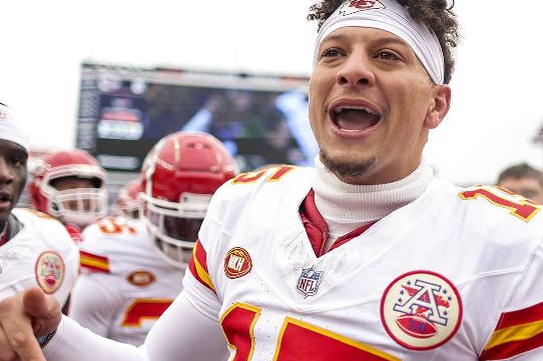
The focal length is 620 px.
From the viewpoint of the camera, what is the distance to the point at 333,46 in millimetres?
1809

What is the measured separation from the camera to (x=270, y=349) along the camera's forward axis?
1.54 meters

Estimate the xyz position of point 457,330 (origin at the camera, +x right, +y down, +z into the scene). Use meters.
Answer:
(0.42, 0.34, 1.36)

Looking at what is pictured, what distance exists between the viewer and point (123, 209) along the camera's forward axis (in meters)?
6.57

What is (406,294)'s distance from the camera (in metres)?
1.42

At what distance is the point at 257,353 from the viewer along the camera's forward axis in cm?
157

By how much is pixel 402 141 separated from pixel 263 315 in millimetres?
599

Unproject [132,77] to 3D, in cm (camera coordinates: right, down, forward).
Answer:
(-445, -335, 2071)

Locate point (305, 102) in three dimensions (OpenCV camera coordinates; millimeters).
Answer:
(1193, -2717, 21464)

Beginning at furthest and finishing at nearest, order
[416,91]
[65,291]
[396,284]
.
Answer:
[65,291] → [416,91] → [396,284]

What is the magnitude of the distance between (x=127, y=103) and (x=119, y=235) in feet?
58.2

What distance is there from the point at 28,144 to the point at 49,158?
3586mm

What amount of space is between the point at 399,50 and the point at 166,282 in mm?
2003

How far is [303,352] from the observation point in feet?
4.82

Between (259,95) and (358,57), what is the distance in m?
19.6

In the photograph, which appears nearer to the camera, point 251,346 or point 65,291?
point 251,346

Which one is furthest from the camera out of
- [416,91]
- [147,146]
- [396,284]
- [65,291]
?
[147,146]

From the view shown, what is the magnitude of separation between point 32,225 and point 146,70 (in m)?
18.3

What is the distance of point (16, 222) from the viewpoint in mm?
3131

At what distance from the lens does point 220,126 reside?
21.0 meters

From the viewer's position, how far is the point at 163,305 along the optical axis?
324 centimetres

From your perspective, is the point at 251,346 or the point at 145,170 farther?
the point at 145,170
